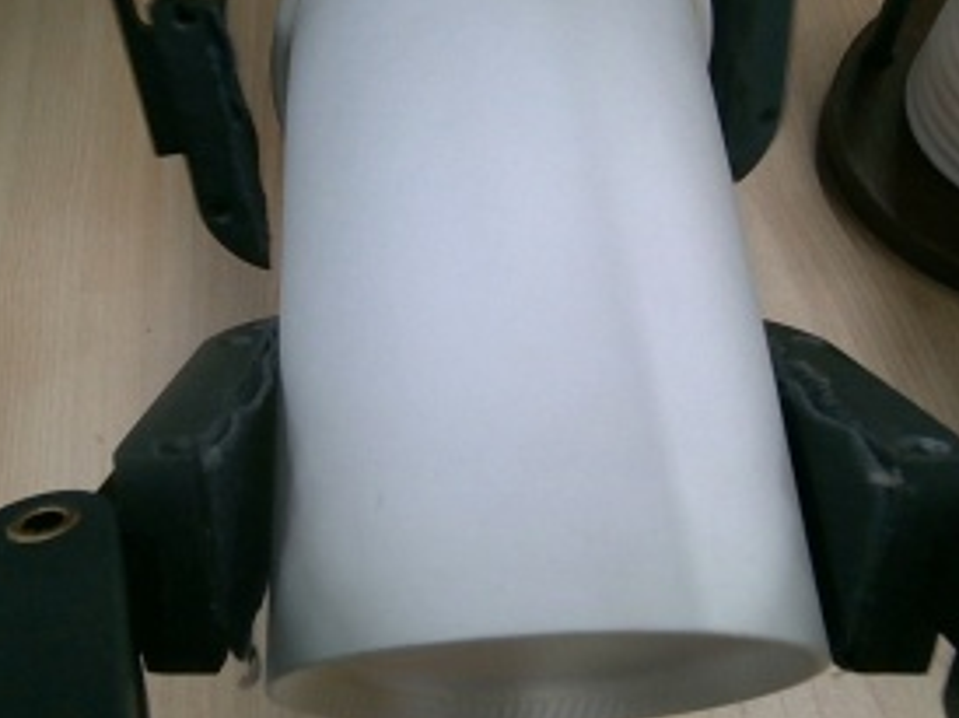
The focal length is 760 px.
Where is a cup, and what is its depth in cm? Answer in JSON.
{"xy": [530, 351], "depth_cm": 6.6}
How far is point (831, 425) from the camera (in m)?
0.071
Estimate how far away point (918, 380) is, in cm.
18.5
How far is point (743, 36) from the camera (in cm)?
12.2
